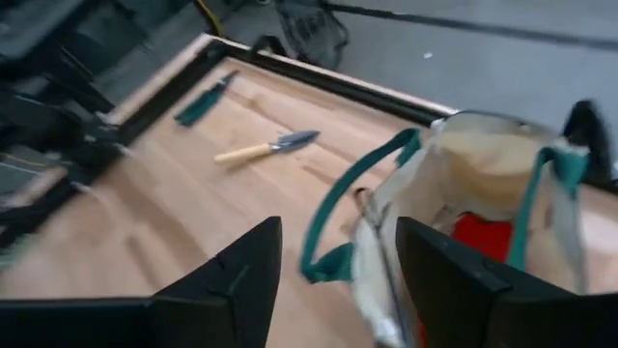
Which direction, left or right, do you sweep the wooden-handled trowel to get it closer to the gripper, as the camera sees it?

Right

With x growing to the right, is centre_x minus the bag seen at x=494, y=169's x less than zero?

Yes

